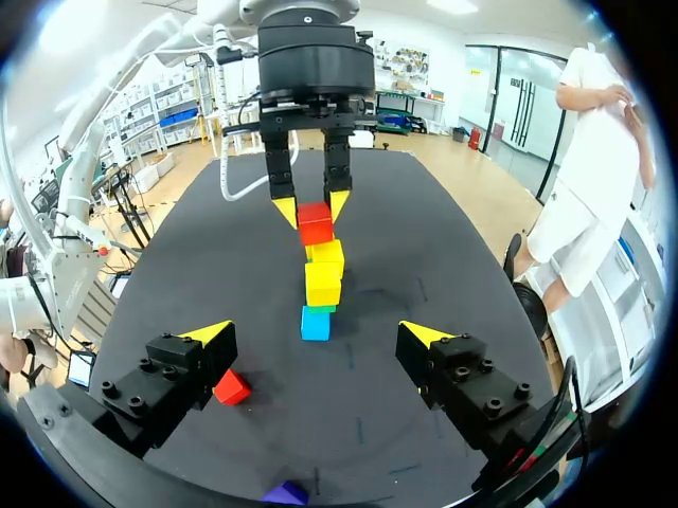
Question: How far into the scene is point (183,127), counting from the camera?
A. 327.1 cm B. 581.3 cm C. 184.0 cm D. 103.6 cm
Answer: A

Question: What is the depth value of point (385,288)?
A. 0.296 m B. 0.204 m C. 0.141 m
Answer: A

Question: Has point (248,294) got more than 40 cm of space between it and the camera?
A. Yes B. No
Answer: B

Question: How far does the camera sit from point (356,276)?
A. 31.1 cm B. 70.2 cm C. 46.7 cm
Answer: A

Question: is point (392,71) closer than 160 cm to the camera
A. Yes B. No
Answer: B

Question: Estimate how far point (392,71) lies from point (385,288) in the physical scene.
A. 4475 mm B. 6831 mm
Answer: A

